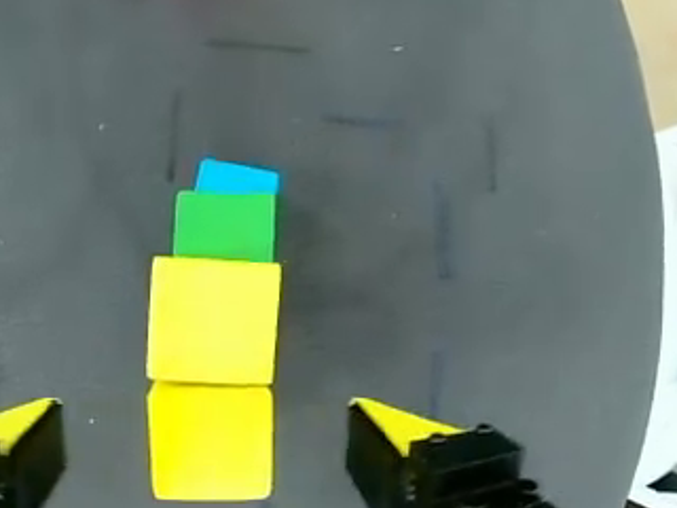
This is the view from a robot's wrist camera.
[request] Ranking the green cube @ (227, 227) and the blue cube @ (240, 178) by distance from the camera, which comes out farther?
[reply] The blue cube.
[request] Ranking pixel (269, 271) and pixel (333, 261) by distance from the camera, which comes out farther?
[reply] Pixel (333, 261).
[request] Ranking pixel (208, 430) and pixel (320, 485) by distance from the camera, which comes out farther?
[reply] Pixel (320, 485).
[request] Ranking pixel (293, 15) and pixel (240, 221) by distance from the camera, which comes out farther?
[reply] Pixel (293, 15).
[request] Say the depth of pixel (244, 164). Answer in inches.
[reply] 7.5 inches.
